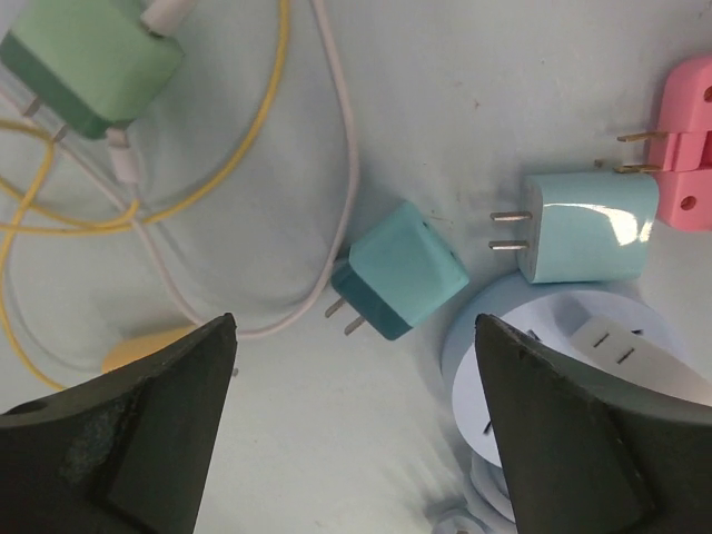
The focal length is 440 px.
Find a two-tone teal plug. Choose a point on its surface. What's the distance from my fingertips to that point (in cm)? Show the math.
Where the fingertips would meet: at (354, 322), depth ~ 14.9 cm
Two-tone teal plug: at (398, 273), depth ~ 17.4 cm
Ahead = object depth - fingertip depth = 17.4 - 14.9 = 2.5 cm
Right of the fingertips ~ 1.7 cm
Down from the fingertips ~ -1.7 cm
Straight-line distance = sqrt(ahead**2 + right**2 + down**2) = sqrt(2.5**2 + 1.7**2 + (-1.7)**2) = 3.5 cm
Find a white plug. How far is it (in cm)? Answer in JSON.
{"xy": [619, 350], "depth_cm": 14.5}
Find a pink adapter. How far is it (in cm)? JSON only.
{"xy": [681, 141], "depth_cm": 15.9}
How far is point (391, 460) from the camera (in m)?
0.25
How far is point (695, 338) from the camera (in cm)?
21.1
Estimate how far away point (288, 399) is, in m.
0.24
